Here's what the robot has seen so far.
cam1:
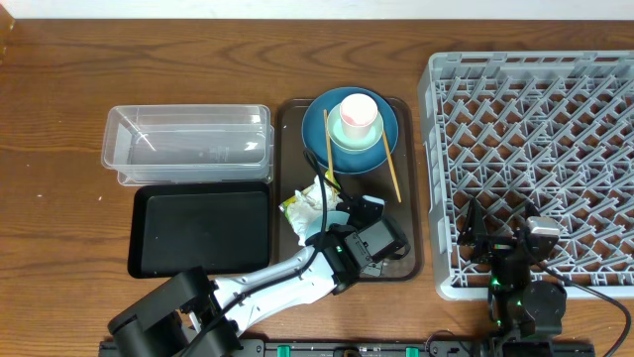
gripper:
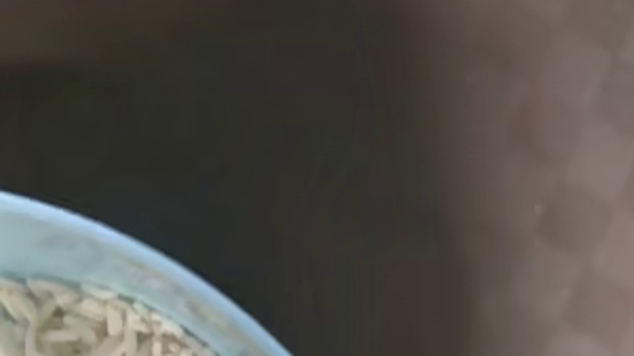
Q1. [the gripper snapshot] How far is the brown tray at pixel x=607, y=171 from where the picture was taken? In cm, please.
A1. About 12.7cm.

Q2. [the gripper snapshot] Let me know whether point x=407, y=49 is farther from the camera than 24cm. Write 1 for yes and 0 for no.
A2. 0

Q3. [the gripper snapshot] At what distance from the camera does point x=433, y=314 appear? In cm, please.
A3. It's roughly 12.2cm from the lens.

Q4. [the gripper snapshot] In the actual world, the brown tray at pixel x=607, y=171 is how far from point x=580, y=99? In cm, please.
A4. About 1.4cm apart.

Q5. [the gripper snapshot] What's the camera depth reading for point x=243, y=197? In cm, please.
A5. About 12.1cm from the camera.

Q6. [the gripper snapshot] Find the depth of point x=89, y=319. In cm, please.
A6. I'd say 10.8cm.

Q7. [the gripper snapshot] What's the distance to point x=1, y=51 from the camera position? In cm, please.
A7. Point x=1, y=51 sits about 11.9cm away.

